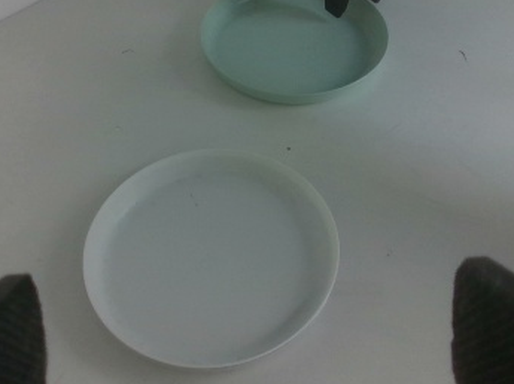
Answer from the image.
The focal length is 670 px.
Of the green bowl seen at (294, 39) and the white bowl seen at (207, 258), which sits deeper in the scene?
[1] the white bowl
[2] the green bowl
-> [2]
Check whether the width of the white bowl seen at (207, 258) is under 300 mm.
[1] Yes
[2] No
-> [1]
